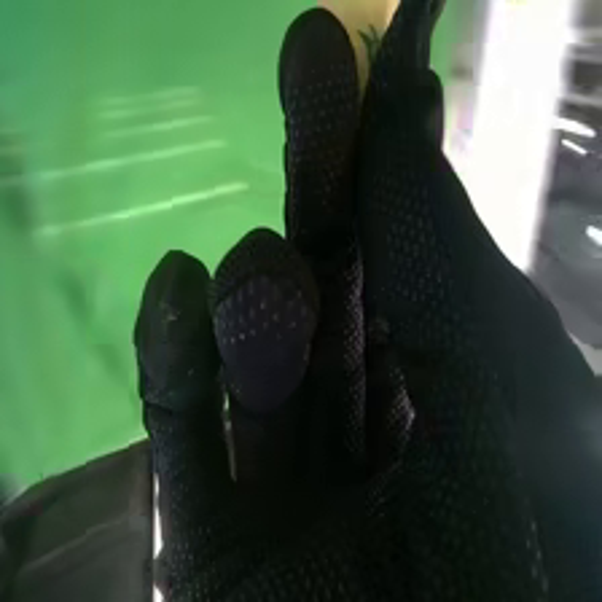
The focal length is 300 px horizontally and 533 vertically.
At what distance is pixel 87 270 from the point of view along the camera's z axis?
1.093 m

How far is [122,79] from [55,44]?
0.560 feet

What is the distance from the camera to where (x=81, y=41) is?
2.988ft

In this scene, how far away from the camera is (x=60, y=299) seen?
107.6 centimetres

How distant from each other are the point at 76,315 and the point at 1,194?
0.297m

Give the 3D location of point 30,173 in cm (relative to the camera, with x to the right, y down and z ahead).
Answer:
(-85.9, -22.3, 94.7)

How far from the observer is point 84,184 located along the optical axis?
1020 mm

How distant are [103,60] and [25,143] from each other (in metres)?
0.272

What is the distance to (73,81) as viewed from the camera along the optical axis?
0.931m

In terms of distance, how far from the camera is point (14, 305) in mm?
1013

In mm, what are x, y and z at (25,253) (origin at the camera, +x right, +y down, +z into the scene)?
(-918, -84, 993)

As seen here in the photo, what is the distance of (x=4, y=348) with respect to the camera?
40.36 inches

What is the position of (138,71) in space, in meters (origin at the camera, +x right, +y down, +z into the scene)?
(-0.543, -0.421, 0.989)

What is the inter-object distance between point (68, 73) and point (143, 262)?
16.07 inches

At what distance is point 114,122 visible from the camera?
39.60 inches

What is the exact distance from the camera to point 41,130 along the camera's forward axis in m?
0.930
